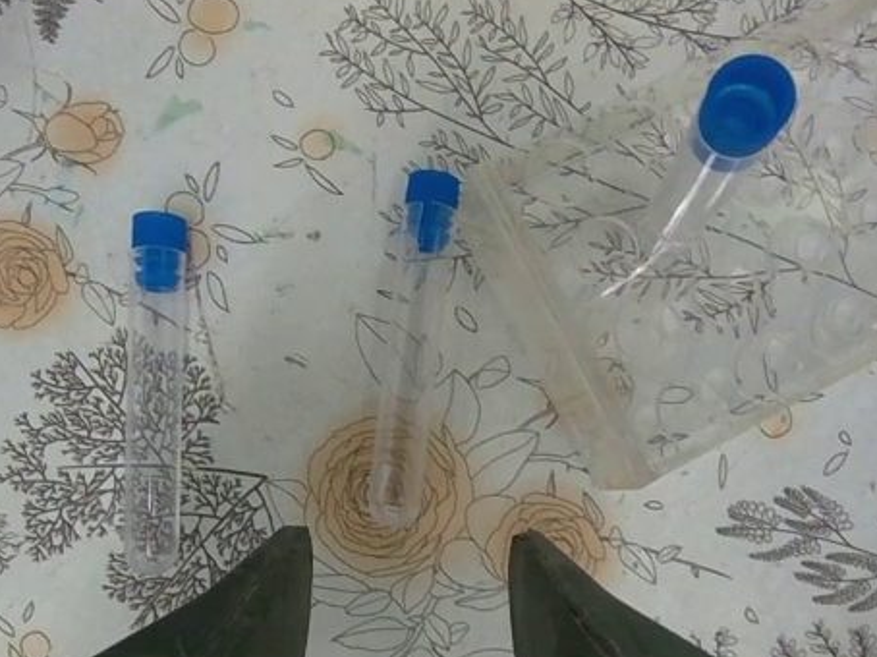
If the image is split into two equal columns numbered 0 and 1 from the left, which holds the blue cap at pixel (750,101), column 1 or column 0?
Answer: column 1
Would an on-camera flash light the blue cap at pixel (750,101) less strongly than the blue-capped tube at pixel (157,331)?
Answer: no
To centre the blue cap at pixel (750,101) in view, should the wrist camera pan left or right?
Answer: right
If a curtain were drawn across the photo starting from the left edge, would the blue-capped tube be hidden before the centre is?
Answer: yes
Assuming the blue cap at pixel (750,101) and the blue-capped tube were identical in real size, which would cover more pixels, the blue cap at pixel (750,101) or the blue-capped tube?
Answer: the blue cap
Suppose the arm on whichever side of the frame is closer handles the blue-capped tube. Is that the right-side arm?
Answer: no
